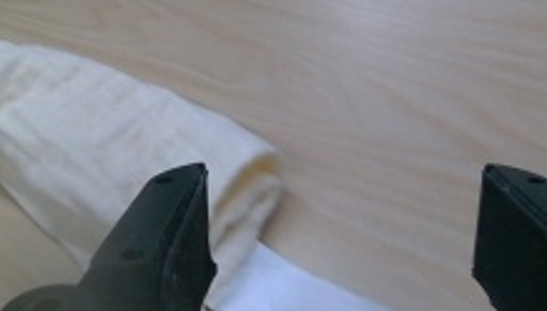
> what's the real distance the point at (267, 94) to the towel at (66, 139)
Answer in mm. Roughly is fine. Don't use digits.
ninety millimetres
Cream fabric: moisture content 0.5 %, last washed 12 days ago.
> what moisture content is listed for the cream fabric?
0.5 %
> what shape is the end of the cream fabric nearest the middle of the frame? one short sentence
It curls over into a rounded fold.
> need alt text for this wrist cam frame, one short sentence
A folded cream cloth lies on a pale wood-grain surface between two dark gripper fingers.
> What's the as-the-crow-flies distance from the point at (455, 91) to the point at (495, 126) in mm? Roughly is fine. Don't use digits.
twenty-six millimetres
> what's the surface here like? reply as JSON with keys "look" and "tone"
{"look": "wood grain", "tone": "light"}
